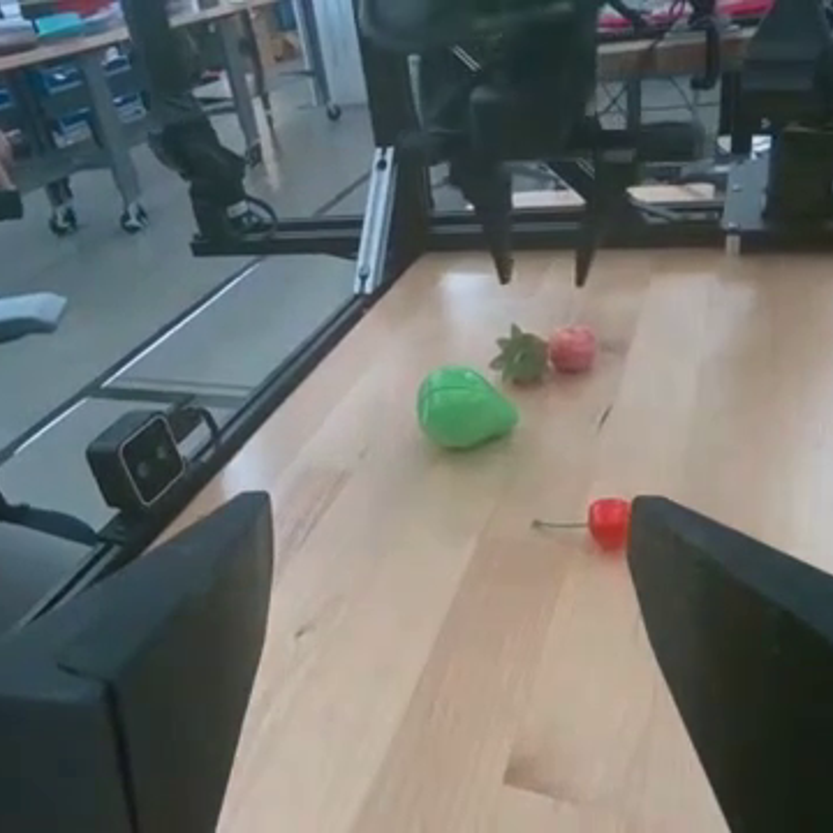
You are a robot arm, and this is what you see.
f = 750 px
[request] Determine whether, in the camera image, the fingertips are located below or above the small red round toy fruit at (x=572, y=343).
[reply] The fingertips appear below the small red round toy fruit at (x=572, y=343) in the camera image.
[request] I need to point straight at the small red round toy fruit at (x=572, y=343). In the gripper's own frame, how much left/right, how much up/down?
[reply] The gripper should go 11.7 centimetres to the right and 8.2 centimetres down.
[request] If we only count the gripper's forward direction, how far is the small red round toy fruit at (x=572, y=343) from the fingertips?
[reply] Around 40.7 centimetres forward.
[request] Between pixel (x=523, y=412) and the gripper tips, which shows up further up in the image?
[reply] In the image, pixel (x=523, y=412) appears further up.
